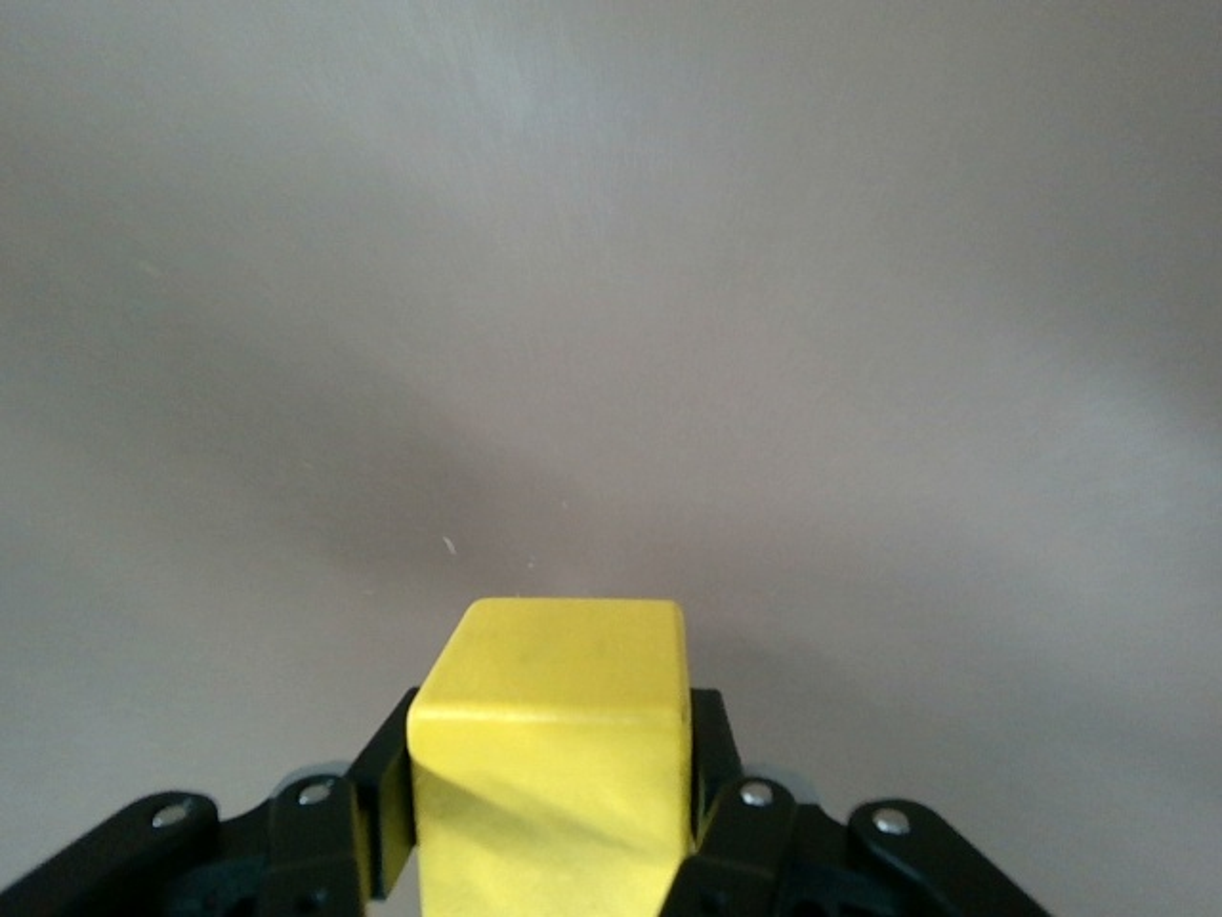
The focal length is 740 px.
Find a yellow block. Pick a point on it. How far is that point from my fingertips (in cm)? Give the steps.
Where the fingertips would meet: at (567, 730), depth ≈ 16.4 cm
Yellow block: at (548, 721), depth ≈ 12.6 cm
Forward = object depth - fingertip depth = 12.6 - 16.4 = -3.8 cm
Right of the fingertips ≈ -0.1 cm
Down from the fingertips ≈ -1.5 cm
Distance = sqrt(forward^2 + right^2 + down^2) = sqrt((-3.8)^2 + (-0.1)^2 + (-1.5)^2) = 4.1 cm
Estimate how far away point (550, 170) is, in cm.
24.3
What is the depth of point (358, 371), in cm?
26.4
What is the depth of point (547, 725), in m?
0.126
